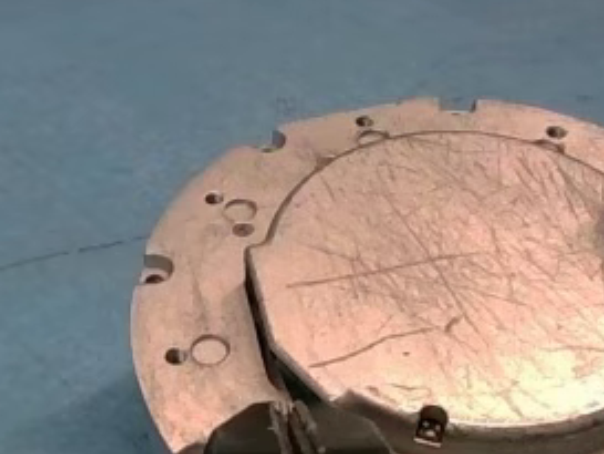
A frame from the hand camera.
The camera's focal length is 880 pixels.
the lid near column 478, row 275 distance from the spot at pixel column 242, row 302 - 1.3 inches
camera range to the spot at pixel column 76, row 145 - 8.4 inches
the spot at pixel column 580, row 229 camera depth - 5.2 inches
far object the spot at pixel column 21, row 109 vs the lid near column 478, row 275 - The spot at pixel column 21, row 109
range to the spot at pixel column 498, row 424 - 4.1 inches
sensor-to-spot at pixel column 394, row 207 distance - 5.3 inches
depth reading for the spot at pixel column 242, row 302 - 4.9 inches
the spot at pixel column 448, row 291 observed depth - 4.7 inches
